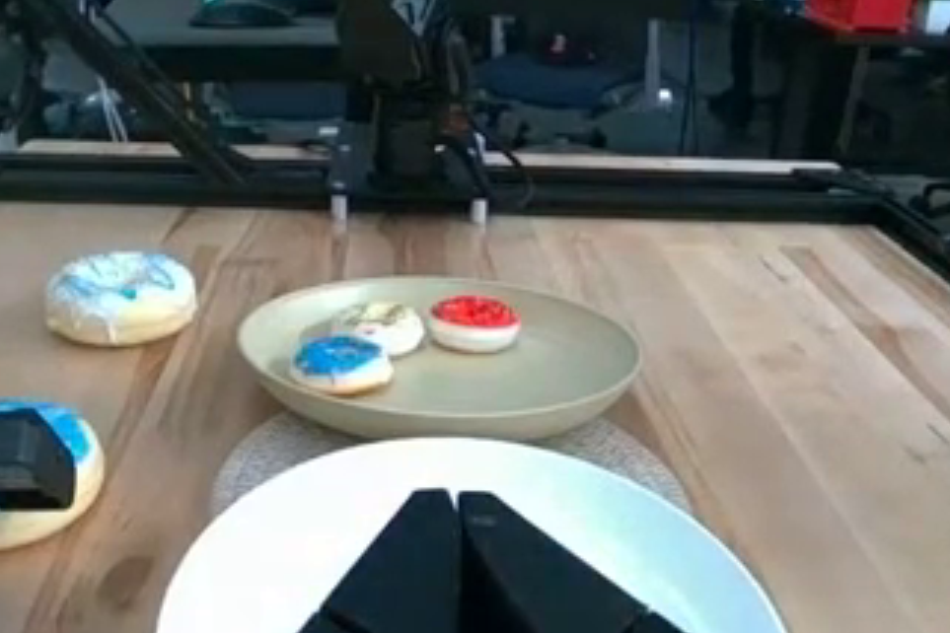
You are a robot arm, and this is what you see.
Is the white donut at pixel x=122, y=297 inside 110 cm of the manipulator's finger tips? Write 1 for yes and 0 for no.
1

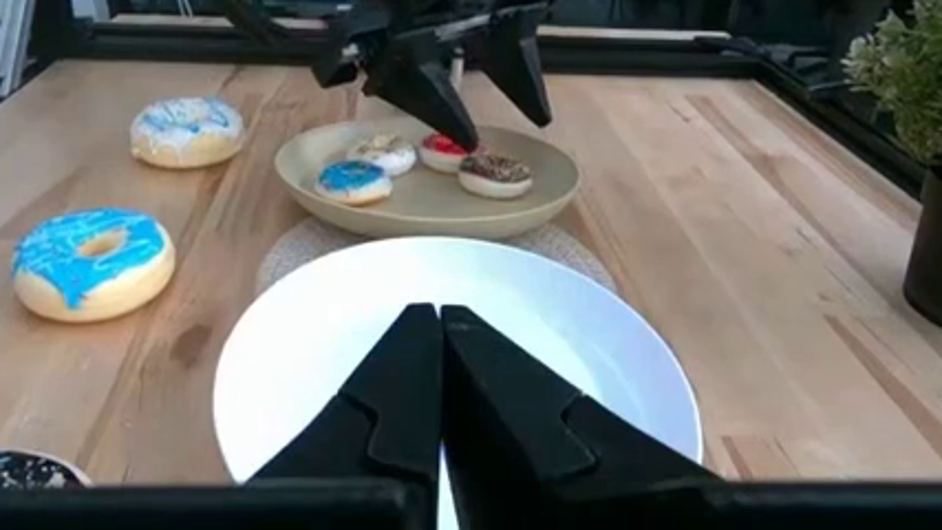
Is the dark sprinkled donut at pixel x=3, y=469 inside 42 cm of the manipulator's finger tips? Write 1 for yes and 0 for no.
1

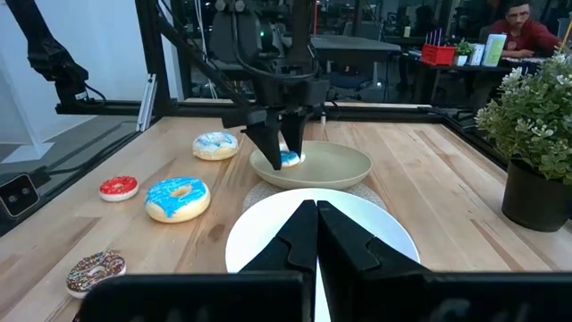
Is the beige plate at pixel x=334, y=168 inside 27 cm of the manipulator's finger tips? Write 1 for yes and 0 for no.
0

